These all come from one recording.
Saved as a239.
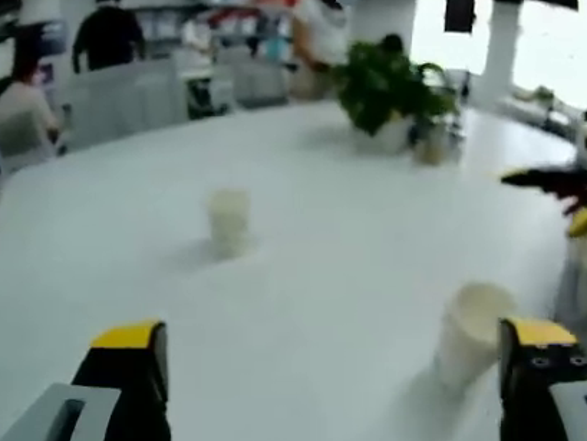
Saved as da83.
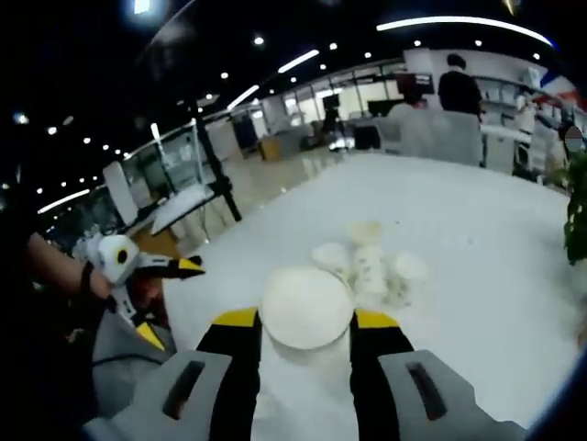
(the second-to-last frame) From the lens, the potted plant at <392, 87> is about 67.5 centimeters away.
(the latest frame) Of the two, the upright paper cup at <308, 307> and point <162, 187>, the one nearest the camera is the upright paper cup at <308, 307>.
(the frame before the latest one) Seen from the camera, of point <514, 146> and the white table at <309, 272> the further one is point <514, 146>.
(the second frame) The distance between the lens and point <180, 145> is 457.2 centimeters.
